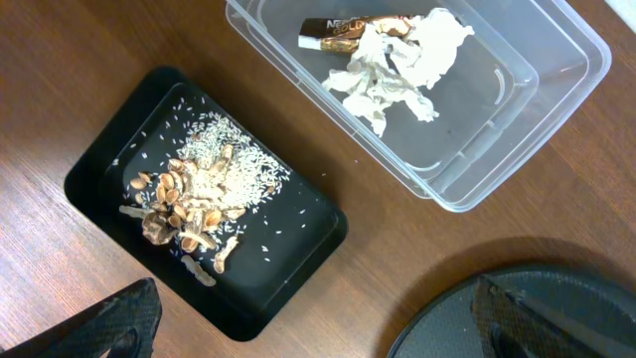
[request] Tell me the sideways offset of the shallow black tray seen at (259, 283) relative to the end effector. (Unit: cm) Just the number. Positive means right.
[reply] -7.1
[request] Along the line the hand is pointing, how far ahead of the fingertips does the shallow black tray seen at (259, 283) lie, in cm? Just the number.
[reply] 21.8
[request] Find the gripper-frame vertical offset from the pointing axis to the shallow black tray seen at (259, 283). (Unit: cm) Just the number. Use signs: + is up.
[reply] -20.6
